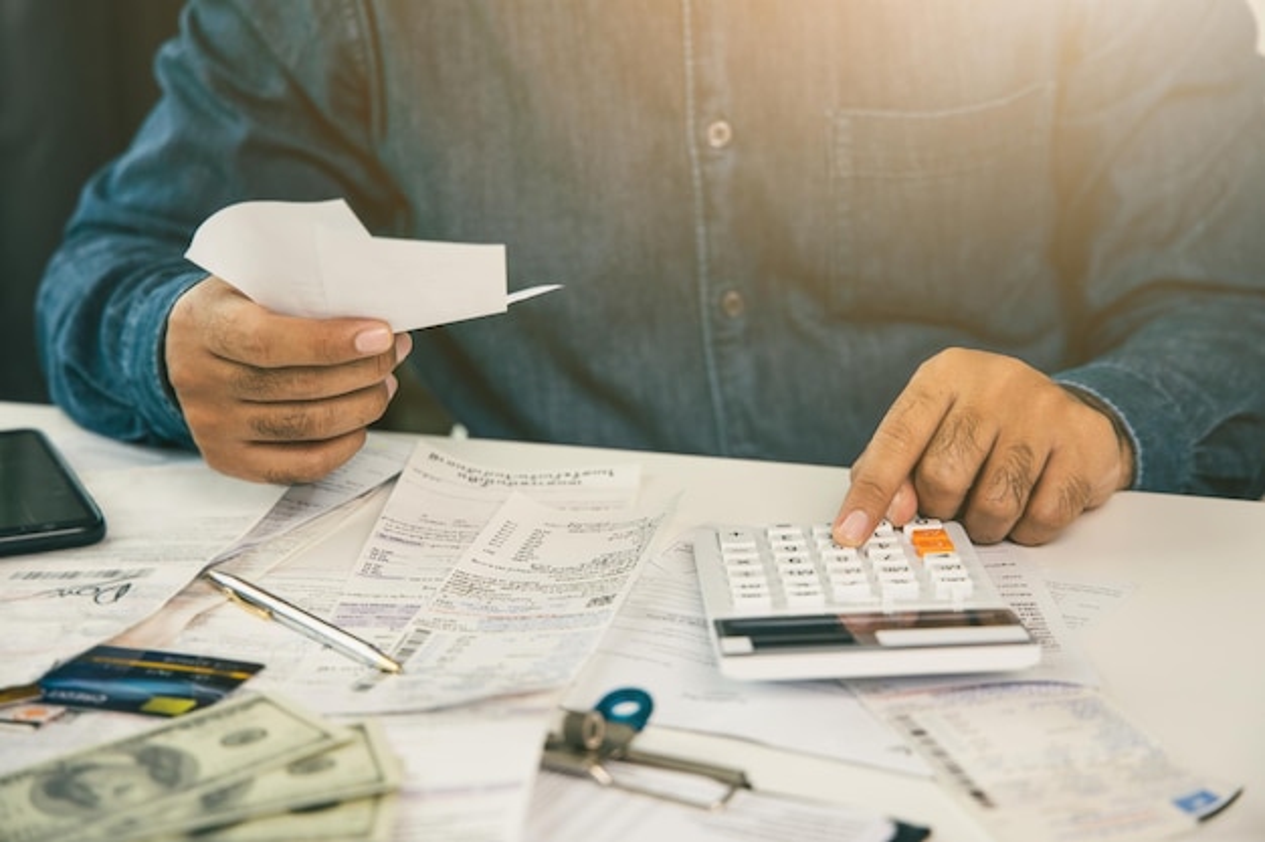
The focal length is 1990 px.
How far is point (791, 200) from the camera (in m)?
1.282
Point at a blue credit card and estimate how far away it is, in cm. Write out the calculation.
Location: (144, 681)
Edge pixels: (39, 683), (261, 667)
Span in pixels = sqrt((261 - 39)^2 + (683 - 667)^2) = 223 px
Physical span: about 9.3 cm
Depth = focal length * physical span / span in pixels = 1990 * 9.3 / 223 = 83.0 cm
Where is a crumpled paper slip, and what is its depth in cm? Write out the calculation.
Location: (350, 265)
Edge pixels: (192, 241), (552, 289)
Span in pixels = sqrt((552 - 192)^2 + (289 - 241)^2) = 363 px
Physical span: about 17.1 cm
Depth = focal length * physical span / span in pixels = 1990 * 17.1 / 363 = 93.7 cm
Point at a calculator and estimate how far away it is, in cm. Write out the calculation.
Location: (855, 604)
Edge pixels: (702, 588), (1025, 628)
Span in pixels = sqrt((1025 - 702)^2 + (628 - 588)^2) = 325 px
Physical span: about 14.0 cm
Depth = focal length * physical span / span in pixels = 1990 * 14.0 / 325 = 85.7 cm
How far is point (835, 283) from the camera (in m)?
1.298
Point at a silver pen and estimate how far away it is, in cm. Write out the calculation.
Location: (300, 620)
Edge pixels: (203, 574), (401, 671)
Span in pixels = sqrt((401 - 203)^2 + (671 - 574)^2) = 220 px
Physical span: about 9.8 cm
Depth = focal length * physical span / span in pixels = 1990 * 9.8 / 220 = 88.6 cm
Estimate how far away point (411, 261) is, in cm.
92.4
